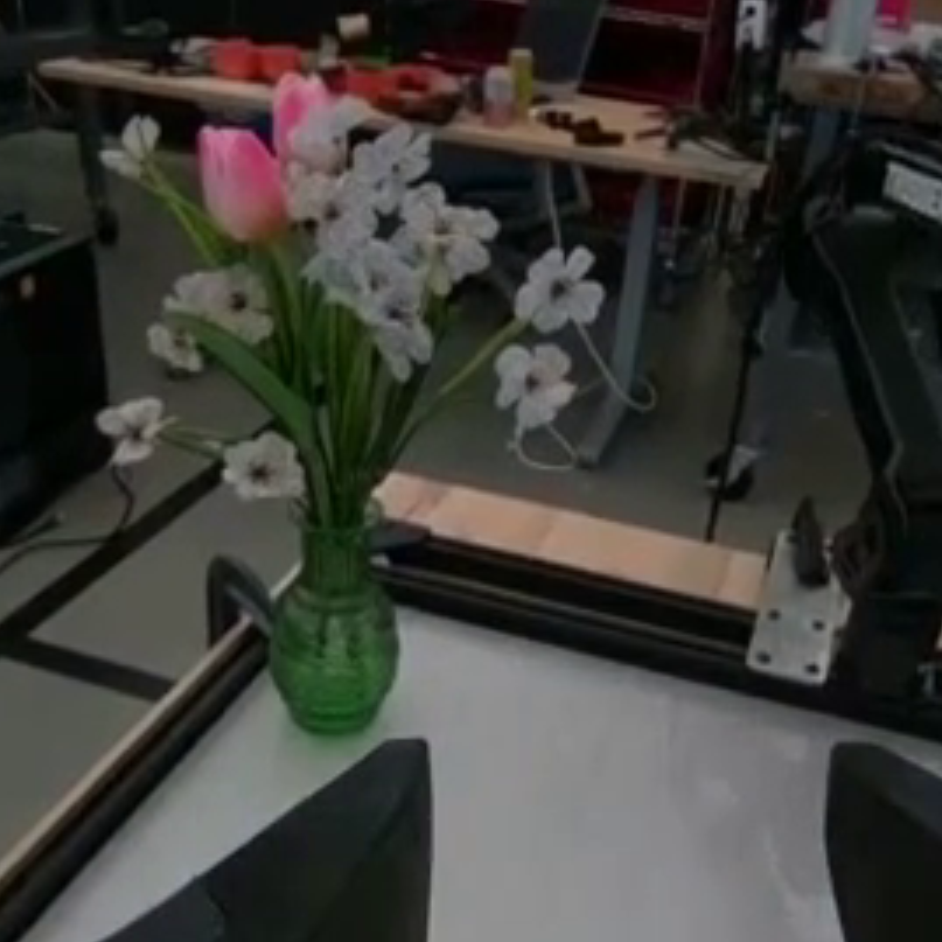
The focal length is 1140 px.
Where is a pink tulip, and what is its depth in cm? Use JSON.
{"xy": [239, 173], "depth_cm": 44.9}
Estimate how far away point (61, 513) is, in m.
2.504
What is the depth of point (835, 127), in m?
2.511
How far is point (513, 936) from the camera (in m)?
0.543
